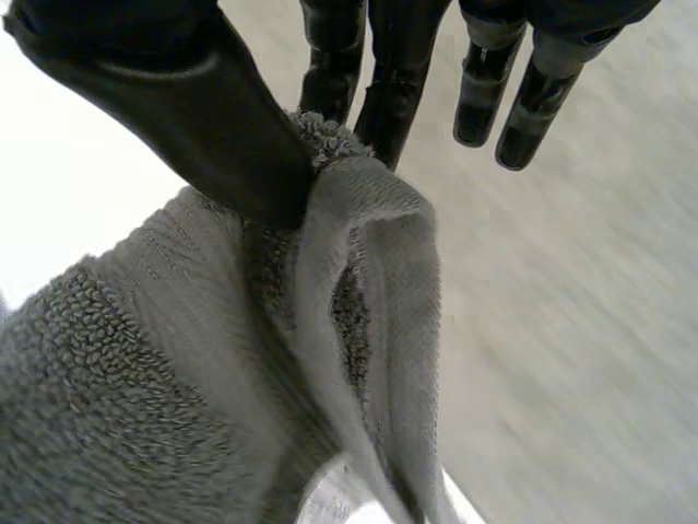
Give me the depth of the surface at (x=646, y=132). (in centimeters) That's 51.8 centimeters.
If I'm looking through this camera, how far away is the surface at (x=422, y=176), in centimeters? 63.5 centimeters, roughly.
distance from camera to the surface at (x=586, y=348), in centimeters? It's 53.4 centimeters away.
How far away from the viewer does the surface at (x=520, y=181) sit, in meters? Around 0.576 meters.
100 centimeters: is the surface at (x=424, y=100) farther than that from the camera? No.
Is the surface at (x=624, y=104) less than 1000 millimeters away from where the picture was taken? Yes.
